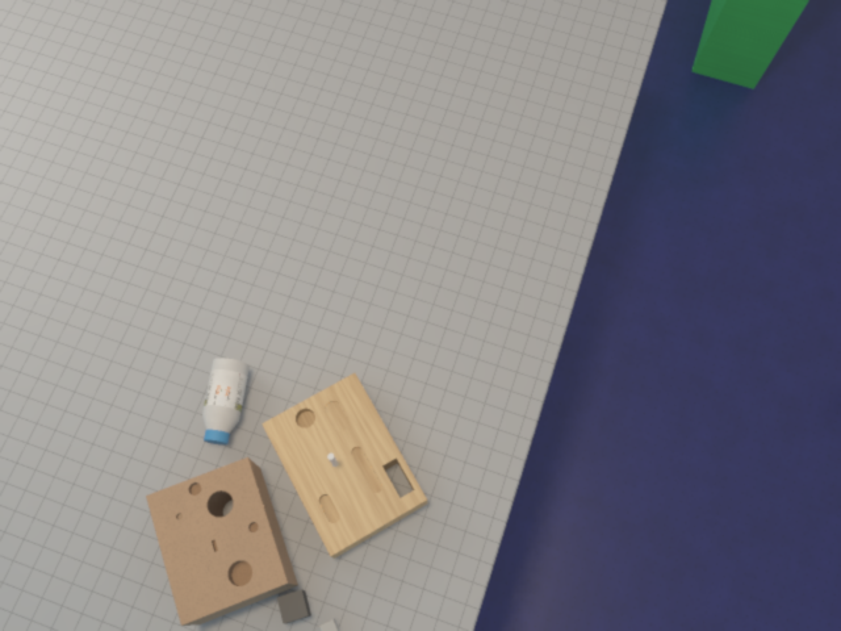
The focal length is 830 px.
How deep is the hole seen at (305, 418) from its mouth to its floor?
about 0.7 in
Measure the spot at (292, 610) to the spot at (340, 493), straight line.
about 5.6 in
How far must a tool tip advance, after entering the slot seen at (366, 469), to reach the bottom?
about 0.3 in
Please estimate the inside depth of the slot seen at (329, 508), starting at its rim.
about 0.4 in
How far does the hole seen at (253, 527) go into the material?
about 0.4 in
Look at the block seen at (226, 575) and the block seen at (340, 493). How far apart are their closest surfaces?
about 1.1 in
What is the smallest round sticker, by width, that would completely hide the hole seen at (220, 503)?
about 1.2 in
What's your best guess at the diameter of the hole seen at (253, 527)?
about 0.4 in
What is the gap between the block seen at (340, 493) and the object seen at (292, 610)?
about 1.9 in
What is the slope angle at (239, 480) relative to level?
about 0 deg
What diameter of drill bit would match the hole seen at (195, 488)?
about 0.6 in
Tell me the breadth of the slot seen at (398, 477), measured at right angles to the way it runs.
about 0.8 in
